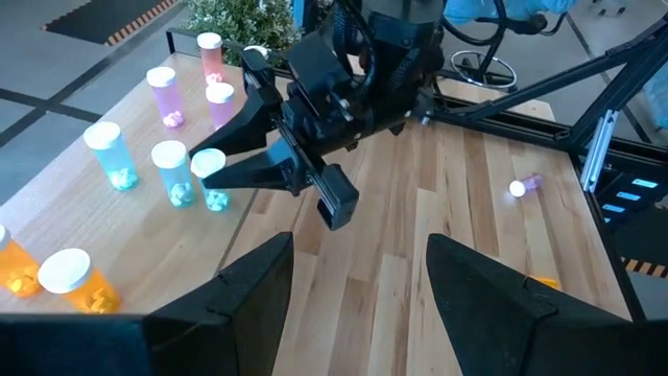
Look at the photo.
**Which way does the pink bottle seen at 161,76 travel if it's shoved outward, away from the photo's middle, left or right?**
left

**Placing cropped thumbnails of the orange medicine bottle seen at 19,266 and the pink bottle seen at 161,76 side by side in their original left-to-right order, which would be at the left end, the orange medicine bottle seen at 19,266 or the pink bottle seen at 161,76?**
the orange medicine bottle

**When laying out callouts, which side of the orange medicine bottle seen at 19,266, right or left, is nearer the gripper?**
right

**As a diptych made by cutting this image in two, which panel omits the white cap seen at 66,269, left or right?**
right

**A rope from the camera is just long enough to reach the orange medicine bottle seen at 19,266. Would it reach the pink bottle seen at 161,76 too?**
no

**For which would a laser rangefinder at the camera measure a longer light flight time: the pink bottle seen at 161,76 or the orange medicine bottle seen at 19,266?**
the pink bottle

